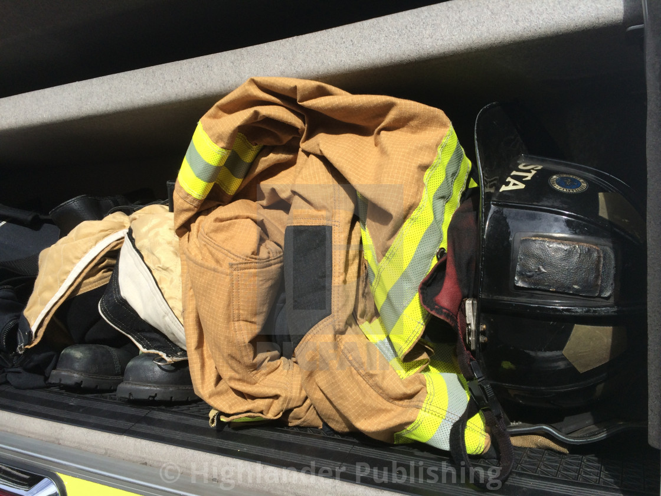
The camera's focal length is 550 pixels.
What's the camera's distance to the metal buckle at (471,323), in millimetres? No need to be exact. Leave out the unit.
644

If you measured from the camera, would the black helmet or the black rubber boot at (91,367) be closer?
black helmet

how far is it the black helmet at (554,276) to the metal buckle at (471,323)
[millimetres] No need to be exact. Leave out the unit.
109

